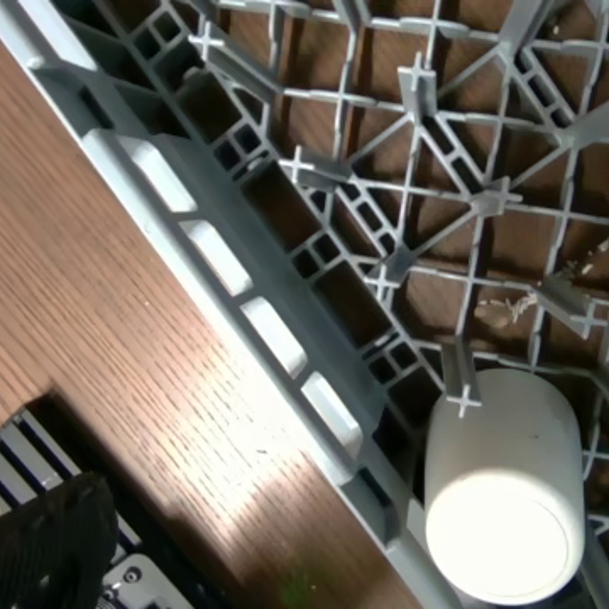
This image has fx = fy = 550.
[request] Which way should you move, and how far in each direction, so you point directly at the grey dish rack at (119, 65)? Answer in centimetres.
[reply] 11.9 centimetres to the left and 6.1 centimetres up.
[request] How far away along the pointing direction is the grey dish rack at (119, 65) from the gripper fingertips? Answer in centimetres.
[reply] That'd be 21.2 centimetres.
